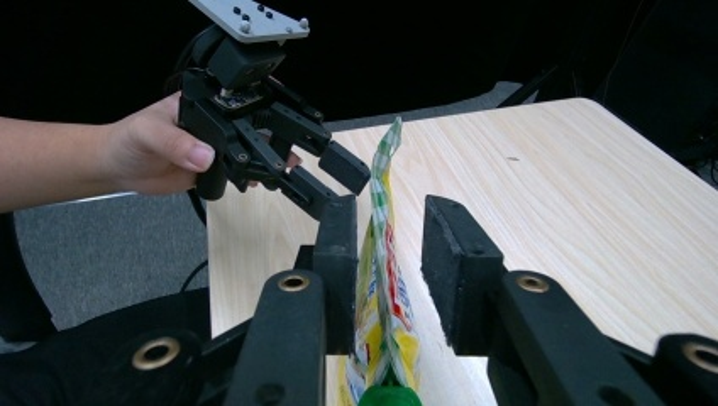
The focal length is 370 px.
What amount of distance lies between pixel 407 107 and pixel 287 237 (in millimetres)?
1170

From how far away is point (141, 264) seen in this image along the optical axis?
1.062m

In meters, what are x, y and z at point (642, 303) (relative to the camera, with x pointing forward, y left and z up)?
(0.341, -0.265, -0.095)

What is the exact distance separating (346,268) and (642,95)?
1.653m

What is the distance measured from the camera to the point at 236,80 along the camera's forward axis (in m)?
0.237

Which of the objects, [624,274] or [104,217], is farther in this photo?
[104,217]

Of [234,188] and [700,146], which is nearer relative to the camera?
[234,188]

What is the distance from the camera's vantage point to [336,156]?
0.268 m

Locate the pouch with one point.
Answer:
[385, 288]

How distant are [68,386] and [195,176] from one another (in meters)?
0.229

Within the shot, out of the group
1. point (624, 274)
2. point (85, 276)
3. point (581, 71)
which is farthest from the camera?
point (581, 71)

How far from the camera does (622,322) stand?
1.075 ft

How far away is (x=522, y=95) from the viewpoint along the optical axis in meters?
1.419

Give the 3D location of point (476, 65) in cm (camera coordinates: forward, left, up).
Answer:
(141.6, -45.7, 53.2)

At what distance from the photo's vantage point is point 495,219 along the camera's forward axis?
40.5 cm

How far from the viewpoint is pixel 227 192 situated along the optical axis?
1.367 feet

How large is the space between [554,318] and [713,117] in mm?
1818

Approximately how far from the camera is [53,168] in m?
0.288
